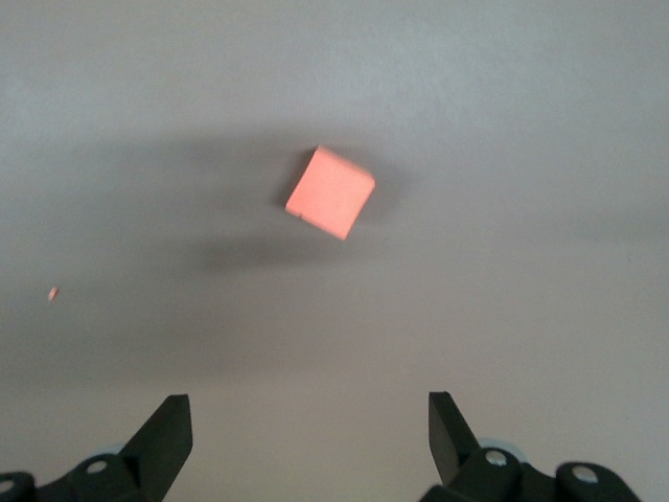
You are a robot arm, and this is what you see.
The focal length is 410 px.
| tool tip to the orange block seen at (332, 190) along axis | 0.22 meters |
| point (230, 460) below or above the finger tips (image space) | below |
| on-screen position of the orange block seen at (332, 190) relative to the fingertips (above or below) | above |
